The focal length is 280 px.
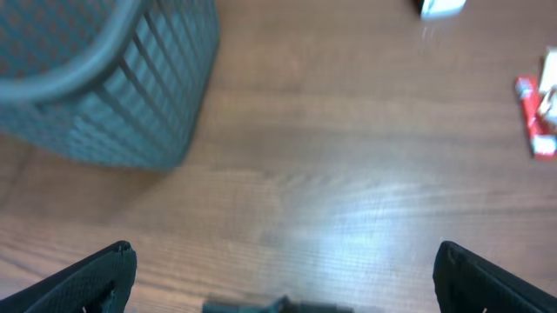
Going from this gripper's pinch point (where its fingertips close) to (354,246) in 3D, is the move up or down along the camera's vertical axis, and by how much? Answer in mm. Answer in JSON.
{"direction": "down", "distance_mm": 97}

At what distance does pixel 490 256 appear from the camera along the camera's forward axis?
0.39 metres

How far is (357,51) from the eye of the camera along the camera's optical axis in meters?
0.56

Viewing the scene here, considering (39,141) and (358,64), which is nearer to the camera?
(39,141)

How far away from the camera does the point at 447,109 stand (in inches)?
19.27

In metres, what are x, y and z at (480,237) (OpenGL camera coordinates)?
(0.288, -0.116, -0.401)

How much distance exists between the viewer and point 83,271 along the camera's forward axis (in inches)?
2.79

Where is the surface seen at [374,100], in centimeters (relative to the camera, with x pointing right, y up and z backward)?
(17.1, 10.2, -50.8)

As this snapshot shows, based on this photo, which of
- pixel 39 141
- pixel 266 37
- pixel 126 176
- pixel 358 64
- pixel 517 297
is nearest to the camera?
pixel 517 297

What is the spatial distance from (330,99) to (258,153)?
0.17 meters

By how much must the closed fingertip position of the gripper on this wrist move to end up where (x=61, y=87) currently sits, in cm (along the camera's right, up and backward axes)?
(-19.4, 9.6, -15.5)

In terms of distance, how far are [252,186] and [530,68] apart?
0.54 m

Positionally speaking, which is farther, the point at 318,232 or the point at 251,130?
the point at 251,130

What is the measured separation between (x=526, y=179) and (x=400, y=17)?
383mm

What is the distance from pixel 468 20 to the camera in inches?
22.36

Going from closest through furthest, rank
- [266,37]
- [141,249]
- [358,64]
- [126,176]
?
[141,249] → [126,176] → [358,64] → [266,37]

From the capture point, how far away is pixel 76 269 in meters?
0.07

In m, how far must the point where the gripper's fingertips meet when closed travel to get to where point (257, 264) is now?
0.34

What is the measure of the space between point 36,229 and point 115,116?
309 mm

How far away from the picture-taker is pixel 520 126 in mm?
464

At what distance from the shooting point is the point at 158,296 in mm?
405

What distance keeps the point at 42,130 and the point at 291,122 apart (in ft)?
1.14

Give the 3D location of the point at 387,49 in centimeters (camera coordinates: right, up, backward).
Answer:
(21.2, 21.1, -55.3)

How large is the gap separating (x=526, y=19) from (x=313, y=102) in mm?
463

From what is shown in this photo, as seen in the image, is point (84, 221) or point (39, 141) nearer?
point (39, 141)

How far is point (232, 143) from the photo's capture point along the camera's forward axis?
19.58 inches

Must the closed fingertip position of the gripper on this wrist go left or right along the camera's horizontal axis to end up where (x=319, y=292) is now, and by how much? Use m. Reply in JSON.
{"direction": "right", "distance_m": 0.057}
